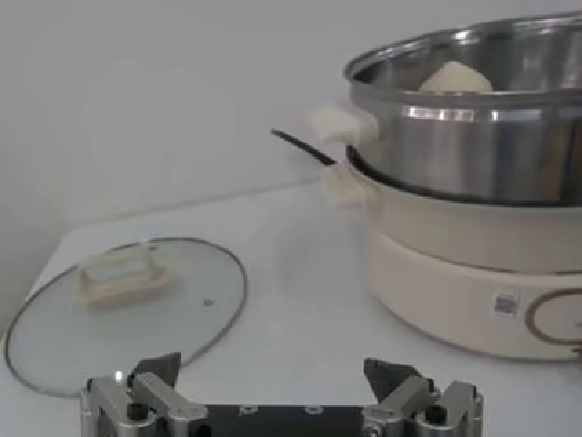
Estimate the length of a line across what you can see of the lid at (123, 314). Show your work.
Real span ≈ 27.3 cm
Edges: (5, 347), (245, 280)
Apparent span = √((245 − 5)² + (347 − 280)²) = 249 px
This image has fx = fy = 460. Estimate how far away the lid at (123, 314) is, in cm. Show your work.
Depth = focal length × real span / apparent span = 460 × 27.3 / 249 = 50.4 cm
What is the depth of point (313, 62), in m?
0.638
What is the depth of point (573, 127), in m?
0.261
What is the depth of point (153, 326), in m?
0.478
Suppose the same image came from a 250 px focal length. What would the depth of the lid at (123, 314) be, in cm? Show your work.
Depth = focal length × real span / apparent span = 250 × 27.3 / 249 = 27.4 cm
